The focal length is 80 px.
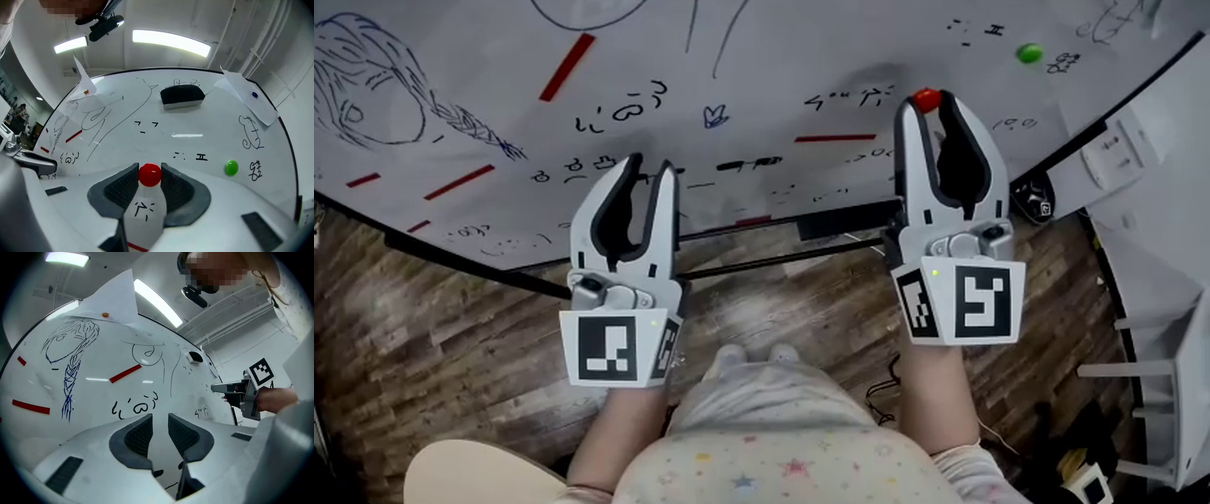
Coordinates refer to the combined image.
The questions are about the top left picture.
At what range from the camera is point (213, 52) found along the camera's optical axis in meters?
1.042

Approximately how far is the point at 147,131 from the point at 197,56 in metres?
2.206

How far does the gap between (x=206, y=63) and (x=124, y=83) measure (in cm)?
202.2

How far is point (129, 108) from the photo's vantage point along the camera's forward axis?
24.0 centimetres

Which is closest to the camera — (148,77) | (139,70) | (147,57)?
(148,77)

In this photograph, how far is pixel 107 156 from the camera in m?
0.170

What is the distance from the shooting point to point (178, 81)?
29.6 centimetres

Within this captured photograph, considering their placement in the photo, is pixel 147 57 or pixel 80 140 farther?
pixel 147 57

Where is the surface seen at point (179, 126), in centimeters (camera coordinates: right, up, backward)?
(5.2, -0.3, -19.5)

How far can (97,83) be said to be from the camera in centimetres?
38.0

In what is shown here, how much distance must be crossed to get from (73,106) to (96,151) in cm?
32.5

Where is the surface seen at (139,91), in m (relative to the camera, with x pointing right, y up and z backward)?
(-0.060, 0.122, -0.282)

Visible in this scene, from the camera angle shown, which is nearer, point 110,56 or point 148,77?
point 148,77

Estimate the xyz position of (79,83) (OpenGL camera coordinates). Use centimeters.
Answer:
(-57.3, 30.9, -44.4)

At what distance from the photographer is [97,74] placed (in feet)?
7.113

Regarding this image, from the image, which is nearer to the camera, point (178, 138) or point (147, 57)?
point (178, 138)

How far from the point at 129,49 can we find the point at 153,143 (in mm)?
2457

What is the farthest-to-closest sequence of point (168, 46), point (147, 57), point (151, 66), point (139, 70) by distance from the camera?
point (151, 66)
point (147, 57)
point (168, 46)
point (139, 70)

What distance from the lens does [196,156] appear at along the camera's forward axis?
6.21 inches

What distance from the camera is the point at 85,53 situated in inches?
63.02

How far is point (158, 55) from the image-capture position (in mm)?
1649

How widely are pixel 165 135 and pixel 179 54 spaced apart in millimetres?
2212

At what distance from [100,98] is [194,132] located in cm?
35.1
